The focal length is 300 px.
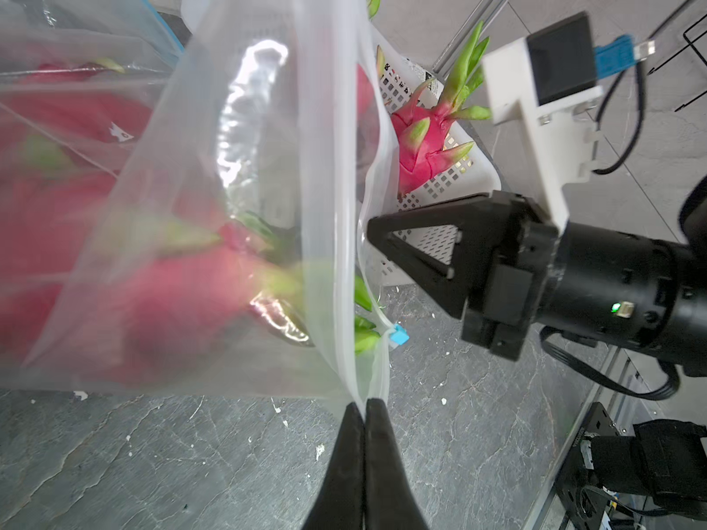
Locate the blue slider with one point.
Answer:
(400, 338)

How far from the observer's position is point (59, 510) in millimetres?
193

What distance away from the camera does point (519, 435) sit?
1.292ft

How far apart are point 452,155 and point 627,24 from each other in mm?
487

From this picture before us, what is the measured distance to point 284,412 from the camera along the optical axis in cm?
27.0

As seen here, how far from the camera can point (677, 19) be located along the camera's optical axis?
461 mm

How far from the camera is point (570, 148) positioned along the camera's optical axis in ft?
0.449

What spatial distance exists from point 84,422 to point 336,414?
185 mm

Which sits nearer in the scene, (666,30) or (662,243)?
(662,243)

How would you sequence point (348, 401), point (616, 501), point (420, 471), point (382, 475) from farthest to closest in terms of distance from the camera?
point (616, 501) > point (420, 471) > point (348, 401) > point (382, 475)

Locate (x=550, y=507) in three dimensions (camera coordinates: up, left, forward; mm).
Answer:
(-283, -247, 372)

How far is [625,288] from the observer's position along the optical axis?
0.127 metres

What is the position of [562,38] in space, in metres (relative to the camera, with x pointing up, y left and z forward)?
(0.090, -0.089, 0.119)

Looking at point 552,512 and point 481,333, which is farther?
point 552,512

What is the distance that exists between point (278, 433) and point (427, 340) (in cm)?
20.3

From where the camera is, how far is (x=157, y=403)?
9.15 inches

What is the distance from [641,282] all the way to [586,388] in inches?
20.17

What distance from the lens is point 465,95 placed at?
0.356m
